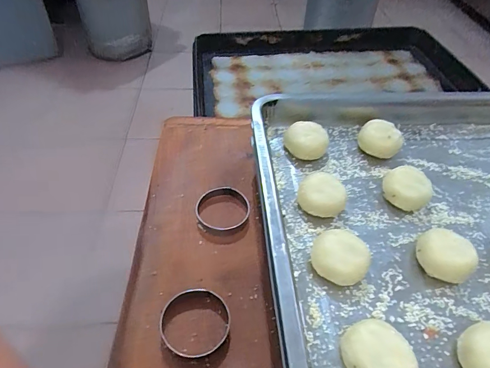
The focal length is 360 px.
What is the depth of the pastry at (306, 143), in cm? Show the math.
Edge pixels: (283, 140), (329, 140)
Real size: about 5.7 cm
Size in the image = 329 - 283 = 46 px
Distance from the camera = focal length * real size / size in the image = 360 * 5.7 / 46 = 44.6 cm
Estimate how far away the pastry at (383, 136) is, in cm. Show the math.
Edge pixels: (357, 139), (403, 139)
Real size: about 5.9 cm
Size in the image = 403 - 357 = 46 px
Distance from the camera = focal length * real size / size in the image = 360 * 5.9 / 46 = 46.2 cm
